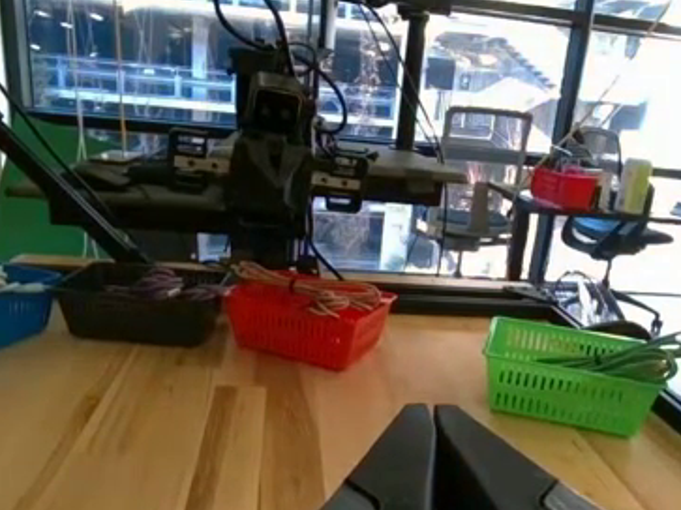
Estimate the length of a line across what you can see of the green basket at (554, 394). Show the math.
True size: about 14.0 cm
Edge pixels: (488, 360), (657, 394)
Apparent size = sqrt((657 - 488)^2 + (394 - 360)^2) = 172 px
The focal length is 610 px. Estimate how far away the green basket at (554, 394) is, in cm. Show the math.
Depth = focal length * true size / apparent size = 610 * 14.0 / 172 = 49.7 cm
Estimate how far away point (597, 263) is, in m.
3.679
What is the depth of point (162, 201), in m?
1.041
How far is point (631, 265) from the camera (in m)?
3.897
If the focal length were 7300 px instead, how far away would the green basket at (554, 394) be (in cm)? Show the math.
Depth = focal length * true size / apparent size = 7300 * 14.0 / 172 = 594.2 cm
